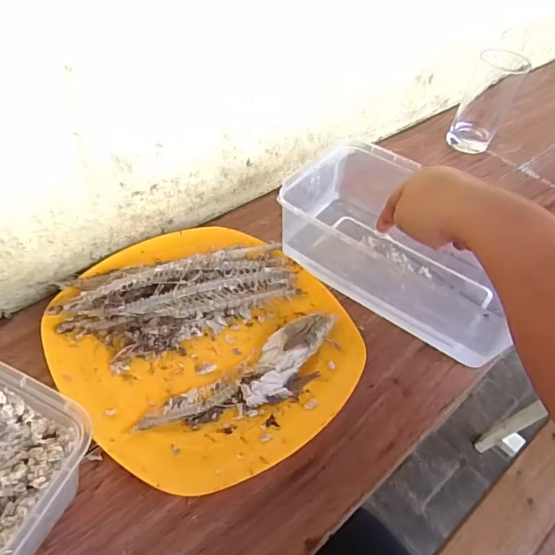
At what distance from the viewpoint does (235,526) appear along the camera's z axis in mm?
312

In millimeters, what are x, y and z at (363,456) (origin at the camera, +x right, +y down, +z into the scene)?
(66, 141, 366)

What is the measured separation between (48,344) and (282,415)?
19.8 cm

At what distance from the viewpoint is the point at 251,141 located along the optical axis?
50.9 centimetres

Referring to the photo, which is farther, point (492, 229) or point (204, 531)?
point (492, 229)

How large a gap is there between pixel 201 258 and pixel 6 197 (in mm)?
170

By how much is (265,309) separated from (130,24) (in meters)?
0.252

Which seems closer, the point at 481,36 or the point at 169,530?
the point at 169,530

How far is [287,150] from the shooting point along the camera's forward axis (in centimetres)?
56.5

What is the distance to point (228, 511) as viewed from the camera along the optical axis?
318 millimetres

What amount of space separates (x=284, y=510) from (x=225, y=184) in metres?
0.336

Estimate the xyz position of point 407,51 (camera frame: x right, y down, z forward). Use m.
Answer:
(0.161, -0.283, 0.635)

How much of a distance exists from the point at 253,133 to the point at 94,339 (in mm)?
267

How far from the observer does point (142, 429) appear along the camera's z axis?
0.336 metres

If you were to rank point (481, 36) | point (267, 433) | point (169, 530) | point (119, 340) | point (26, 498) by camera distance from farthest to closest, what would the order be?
point (481, 36), point (119, 340), point (267, 433), point (169, 530), point (26, 498)

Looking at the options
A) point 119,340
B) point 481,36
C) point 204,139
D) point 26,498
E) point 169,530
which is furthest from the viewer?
point 481,36

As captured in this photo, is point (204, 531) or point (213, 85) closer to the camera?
point (204, 531)

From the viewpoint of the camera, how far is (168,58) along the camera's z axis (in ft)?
1.232

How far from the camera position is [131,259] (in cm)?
45.0

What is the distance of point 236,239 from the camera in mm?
490

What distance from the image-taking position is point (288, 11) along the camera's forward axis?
0.441m

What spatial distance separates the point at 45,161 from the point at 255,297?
207mm

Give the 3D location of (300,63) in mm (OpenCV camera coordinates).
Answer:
(20, -214, 498)
